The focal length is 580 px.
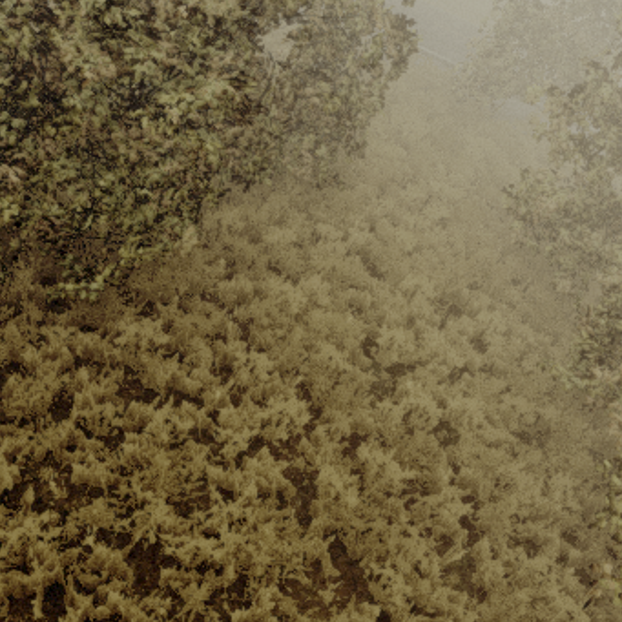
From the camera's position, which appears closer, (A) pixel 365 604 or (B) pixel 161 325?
(A) pixel 365 604

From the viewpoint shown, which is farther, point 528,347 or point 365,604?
point 528,347

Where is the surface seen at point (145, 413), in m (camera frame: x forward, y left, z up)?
(6.34, 1.76, -1.09)

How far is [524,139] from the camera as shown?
52.6ft

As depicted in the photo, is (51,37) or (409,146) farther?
(409,146)

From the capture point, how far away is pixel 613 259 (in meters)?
8.92

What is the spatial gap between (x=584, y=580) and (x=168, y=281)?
6.18 metres

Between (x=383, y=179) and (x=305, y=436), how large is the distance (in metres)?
6.63

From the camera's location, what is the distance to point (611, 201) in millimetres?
9440

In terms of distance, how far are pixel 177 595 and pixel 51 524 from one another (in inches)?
51.1

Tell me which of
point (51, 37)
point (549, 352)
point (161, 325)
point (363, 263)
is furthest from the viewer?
point (363, 263)

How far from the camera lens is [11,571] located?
4740 millimetres

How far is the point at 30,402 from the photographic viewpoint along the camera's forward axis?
563 centimetres

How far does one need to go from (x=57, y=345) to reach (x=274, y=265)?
11.5 feet

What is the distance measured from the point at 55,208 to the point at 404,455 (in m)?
4.61

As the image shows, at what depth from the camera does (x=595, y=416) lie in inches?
331

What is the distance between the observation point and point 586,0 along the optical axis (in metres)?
14.4

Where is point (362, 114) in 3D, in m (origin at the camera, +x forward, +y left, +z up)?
(9.80, -0.88, 3.32)

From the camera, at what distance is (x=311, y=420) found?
283 inches

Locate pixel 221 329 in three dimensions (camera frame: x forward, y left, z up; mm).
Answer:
(7802, 1167, -241)

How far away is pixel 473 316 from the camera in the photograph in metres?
9.74

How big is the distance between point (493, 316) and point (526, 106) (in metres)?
13.0

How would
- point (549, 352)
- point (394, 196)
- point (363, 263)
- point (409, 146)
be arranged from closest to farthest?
point (549, 352) → point (363, 263) → point (394, 196) → point (409, 146)
